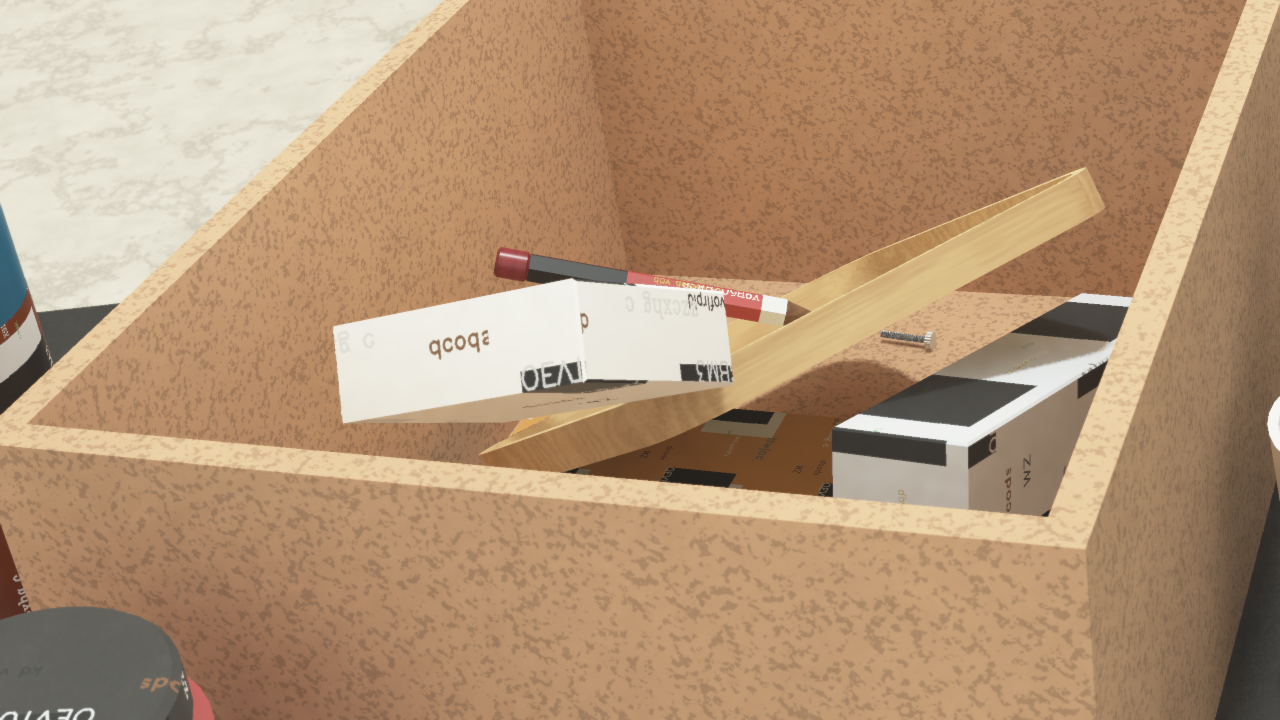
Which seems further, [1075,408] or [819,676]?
[1075,408]

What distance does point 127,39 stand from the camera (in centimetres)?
334.5

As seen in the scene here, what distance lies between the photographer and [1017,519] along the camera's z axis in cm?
51.3

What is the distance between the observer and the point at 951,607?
0.522 meters

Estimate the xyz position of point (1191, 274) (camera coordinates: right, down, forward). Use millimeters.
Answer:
(146, -23, 607)

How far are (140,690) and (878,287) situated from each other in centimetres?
26.2

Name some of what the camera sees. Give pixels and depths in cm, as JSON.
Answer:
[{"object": "box", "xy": [532, 353], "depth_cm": 60.1}]

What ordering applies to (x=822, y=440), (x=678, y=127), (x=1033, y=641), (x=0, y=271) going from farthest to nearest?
(x=678, y=127), (x=822, y=440), (x=0, y=271), (x=1033, y=641)

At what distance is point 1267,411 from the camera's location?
76.7cm

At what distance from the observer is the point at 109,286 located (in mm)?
2657

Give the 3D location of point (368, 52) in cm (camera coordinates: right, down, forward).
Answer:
(-37.4, -42.4, 316.0)

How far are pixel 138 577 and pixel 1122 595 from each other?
0.261 metres

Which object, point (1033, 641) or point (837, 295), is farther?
point (837, 295)

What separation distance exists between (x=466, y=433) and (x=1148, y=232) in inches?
10.89

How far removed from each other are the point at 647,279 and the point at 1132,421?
0.906 ft

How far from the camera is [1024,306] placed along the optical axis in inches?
36.30

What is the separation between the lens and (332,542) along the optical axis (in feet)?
1.919

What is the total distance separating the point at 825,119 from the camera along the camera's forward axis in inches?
36.25
